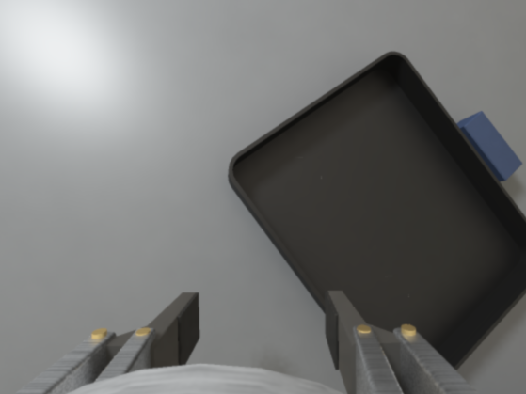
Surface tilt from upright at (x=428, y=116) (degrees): 1
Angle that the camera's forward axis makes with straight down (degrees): 10
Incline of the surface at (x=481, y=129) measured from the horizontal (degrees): 0
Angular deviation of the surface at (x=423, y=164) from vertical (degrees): 90
